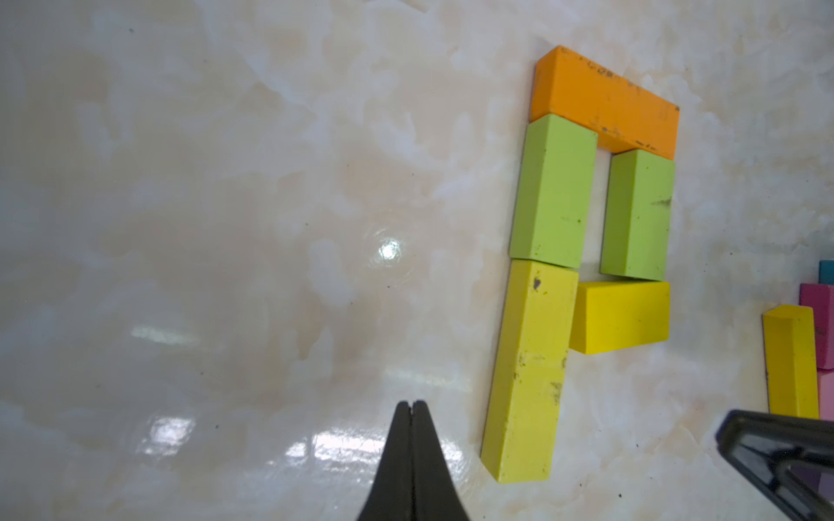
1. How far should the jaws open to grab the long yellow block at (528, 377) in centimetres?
3.2 centimeters
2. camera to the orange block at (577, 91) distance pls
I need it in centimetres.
13.1 centimeters
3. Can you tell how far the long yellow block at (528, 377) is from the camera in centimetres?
12.6 centimeters
